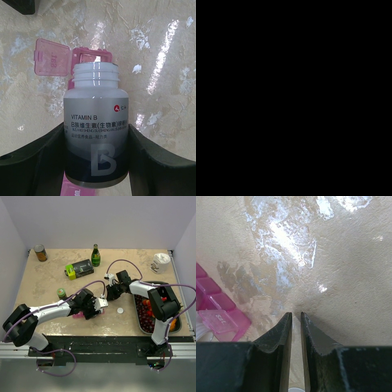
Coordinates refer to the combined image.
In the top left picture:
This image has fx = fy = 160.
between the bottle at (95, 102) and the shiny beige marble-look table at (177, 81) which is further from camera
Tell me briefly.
Probably the shiny beige marble-look table.
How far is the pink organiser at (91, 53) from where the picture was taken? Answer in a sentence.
The depth is 15.4 cm.
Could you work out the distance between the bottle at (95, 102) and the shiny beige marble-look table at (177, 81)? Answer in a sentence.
It comes to 10.9 cm.
